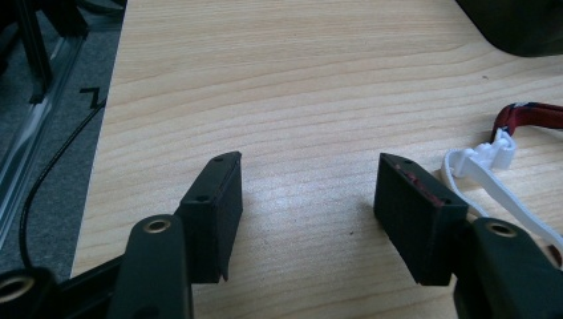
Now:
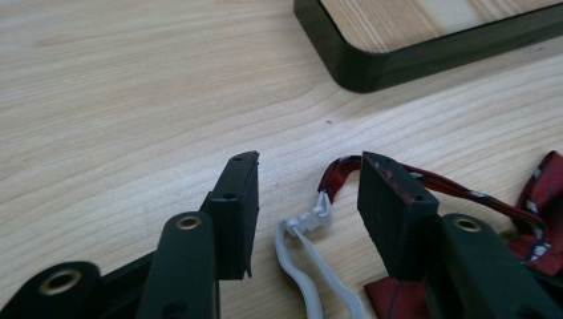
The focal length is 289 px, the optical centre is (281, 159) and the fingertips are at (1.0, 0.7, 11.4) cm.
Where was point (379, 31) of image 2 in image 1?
out of view
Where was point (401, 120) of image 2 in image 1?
out of view
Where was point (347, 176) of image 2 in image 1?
[516, 127]
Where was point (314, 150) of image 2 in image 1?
[472, 100]
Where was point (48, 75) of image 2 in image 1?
[197, 0]
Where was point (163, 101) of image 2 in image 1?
[307, 35]
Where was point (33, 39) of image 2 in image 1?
out of view
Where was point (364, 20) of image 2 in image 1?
out of view
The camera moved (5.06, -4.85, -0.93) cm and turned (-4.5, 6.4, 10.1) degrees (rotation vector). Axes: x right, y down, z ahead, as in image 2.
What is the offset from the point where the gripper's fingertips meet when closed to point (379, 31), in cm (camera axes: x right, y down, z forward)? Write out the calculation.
Match in image 1: out of view, so can't triangulate
Estimated depth ≈ 17.9 cm
Right of the camera = (x − centre x) × depth ÷ focal length = (379 − 281) × 17.9 ÷ 289 = 6.1 cm
Down from the camera = (y − centre y) × depth ÷ focal length = (31 − 159) × 17.9 ÷ 289 = -7.9 cm
From the fingertips = (right, down, depth) − fingertips = (6.1, -7.9, 17.9) − (1.0, 0.7, 11.4) = (5.1, -8.6, 6.5) cm
Would closing now pinch that exact spot? no
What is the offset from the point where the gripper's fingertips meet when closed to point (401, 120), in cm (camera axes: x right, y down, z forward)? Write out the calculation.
Match in image 1: out of view, so can't triangulate
Estimated depth ≈ 16.1 cm
Right of the camera = (x − centre x) × depth ÷ focal length = (401 − 281) × 16.1 ÷ 289 = 6.7 cm
Down from the camera = (y − centre y) × depth ÷ focal length = (120 − 159) × 16.1 ÷ 289 = -2.2 cm
From the fingertips = (right, down, depth) − fingertips = (6.7, -2.2, 16.1) − (1.0, 0.7, 11.4) = (5.7, -2.9, 4.7) cm
Would closing now pinch that exact spot? no
